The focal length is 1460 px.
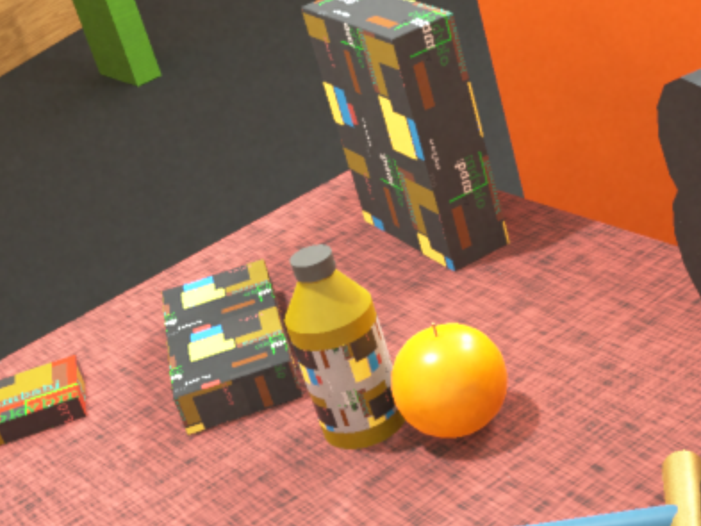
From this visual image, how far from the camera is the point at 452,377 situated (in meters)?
0.99

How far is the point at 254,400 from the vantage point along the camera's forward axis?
1138mm

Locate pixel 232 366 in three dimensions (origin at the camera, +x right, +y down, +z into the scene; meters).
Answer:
(-0.091, 0.080, 1.143)

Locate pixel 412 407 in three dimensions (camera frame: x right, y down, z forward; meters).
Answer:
(0.043, 0.100, 1.009)

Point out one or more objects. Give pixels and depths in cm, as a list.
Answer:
- bottle (341,352): 102.3 cm
- box (407,122): 120.3 cm

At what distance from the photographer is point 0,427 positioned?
1199 millimetres

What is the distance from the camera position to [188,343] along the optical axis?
119.6cm

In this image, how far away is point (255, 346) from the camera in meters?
1.16

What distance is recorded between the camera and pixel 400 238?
1331 mm

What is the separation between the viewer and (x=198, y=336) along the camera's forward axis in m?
1.20

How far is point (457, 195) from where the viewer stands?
1.23 meters
